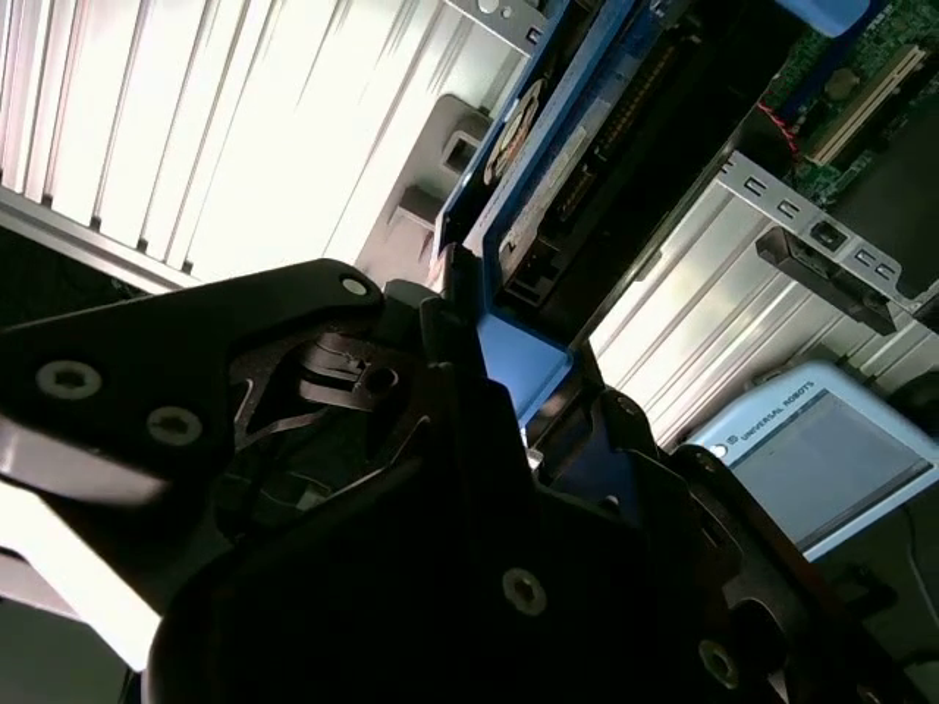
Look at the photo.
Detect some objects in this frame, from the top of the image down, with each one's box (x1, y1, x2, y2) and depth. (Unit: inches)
green circuit board: [764, 0, 939, 207], 14.7 in
gray plastic part: [355, 95, 490, 286], 18.9 in
perforated metal bracket: [717, 151, 939, 314], 11.1 in

